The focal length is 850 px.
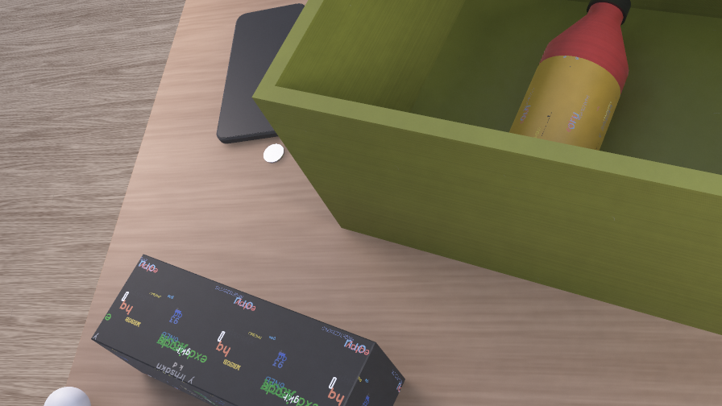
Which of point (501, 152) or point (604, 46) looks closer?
point (501, 152)

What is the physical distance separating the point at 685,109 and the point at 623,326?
0.570 ft

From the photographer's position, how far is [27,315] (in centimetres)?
186.3

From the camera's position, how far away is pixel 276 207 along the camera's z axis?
69.7 cm

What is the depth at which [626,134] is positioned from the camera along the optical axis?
0.626m

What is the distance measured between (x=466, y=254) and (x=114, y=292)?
0.297m

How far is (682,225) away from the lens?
1.443 ft

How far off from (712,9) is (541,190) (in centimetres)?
27.9

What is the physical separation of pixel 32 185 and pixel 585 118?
1.761 m

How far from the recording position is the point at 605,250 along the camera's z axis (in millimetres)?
502

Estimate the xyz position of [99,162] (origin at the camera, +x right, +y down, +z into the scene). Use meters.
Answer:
(-0.623, -0.097, 2.034)

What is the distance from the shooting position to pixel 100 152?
205.0 centimetres

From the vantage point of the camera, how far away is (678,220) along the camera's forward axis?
1.434ft

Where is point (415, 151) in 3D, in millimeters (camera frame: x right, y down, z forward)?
(32, -30, 497)

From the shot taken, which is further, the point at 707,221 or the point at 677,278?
the point at 677,278

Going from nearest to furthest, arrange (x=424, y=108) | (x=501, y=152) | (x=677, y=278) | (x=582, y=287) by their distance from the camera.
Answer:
(x=501, y=152)
(x=677, y=278)
(x=582, y=287)
(x=424, y=108)

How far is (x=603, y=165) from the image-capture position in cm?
42.8
